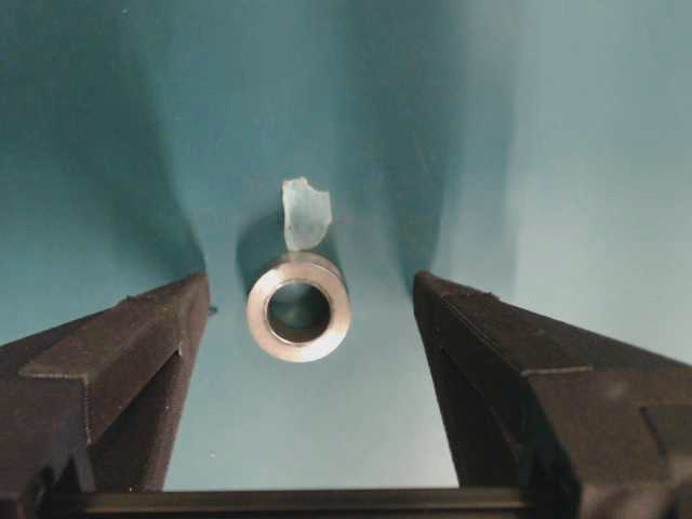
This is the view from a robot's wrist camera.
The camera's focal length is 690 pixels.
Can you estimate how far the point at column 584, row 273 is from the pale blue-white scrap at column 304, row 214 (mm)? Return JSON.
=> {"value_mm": 72}
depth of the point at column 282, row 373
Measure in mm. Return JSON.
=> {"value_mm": 179}
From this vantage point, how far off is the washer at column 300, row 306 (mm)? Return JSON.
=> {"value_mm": 172}
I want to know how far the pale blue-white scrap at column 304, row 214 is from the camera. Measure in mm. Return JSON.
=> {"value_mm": 167}
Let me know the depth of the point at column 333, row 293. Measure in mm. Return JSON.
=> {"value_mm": 160}
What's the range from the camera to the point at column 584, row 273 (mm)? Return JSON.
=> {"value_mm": 174}
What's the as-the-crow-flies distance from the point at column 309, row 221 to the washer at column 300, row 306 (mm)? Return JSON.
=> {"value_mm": 22}
